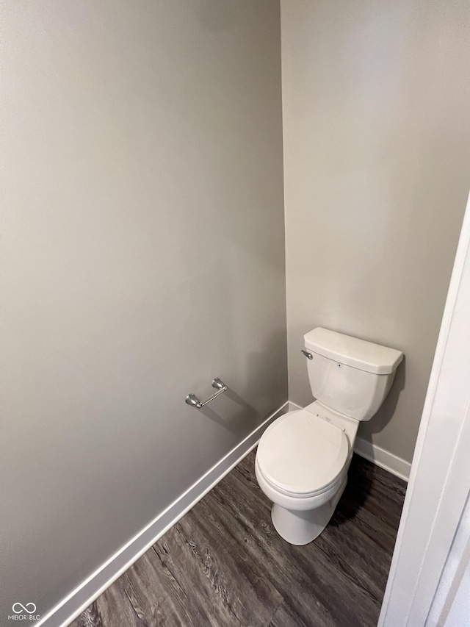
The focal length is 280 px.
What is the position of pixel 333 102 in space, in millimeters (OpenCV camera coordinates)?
(423, -903, 1215)

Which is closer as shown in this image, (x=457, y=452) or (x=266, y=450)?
(x=457, y=452)

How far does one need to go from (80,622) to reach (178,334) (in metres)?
1.20

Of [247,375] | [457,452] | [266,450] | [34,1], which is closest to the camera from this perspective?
[457,452]

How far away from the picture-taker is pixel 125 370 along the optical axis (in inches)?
42.9

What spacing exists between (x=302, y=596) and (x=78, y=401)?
1.18 m

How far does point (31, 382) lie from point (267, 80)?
1.55 metres

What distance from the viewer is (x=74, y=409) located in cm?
98

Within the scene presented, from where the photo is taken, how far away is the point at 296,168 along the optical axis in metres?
1.43

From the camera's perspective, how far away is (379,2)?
1.00m

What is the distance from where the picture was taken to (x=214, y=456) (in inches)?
62.6

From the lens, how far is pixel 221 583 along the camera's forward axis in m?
1.20

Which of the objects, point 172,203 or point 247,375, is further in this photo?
point 247,375

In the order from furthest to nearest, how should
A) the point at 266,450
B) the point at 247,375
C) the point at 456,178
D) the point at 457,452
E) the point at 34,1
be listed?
the point at 247,375, the point at 266,450, the point at 456,178, the point at 34,1, the point at 457,452

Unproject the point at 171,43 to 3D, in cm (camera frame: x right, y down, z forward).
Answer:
(-22, -92, 97)

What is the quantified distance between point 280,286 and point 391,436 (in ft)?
3.33

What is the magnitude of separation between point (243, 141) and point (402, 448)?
1733 mm

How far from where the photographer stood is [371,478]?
1578 mm

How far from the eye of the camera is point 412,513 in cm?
55

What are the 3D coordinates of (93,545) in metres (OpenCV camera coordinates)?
(-0.58, 0.94, 1.16)

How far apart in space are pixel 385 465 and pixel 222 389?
106cm

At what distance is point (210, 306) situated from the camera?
1326mm

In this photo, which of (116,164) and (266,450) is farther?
(266,450)
